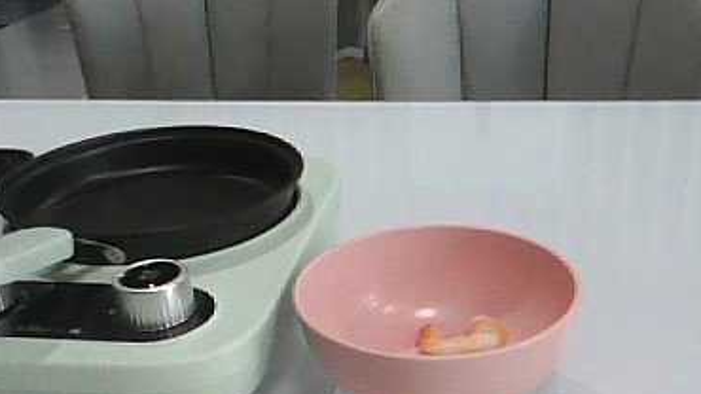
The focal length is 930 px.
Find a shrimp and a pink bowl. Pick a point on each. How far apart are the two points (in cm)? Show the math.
Shrimp: at (487, 334), depth ≈ 45.0 cm
Pink bowl: at (366, 296), depth ≈ 47.1 cm
Difference across the image ≈ 6.2 cm
Depth difference = 47.1 - 45.0 = 2.1 cm
Straight-line distance = √(difference across the image² + depth difference²) = √(6.2² + 2.1²) = 6.5 cm
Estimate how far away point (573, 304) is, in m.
0.41
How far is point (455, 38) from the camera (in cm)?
130.7
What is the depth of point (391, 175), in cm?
73.0
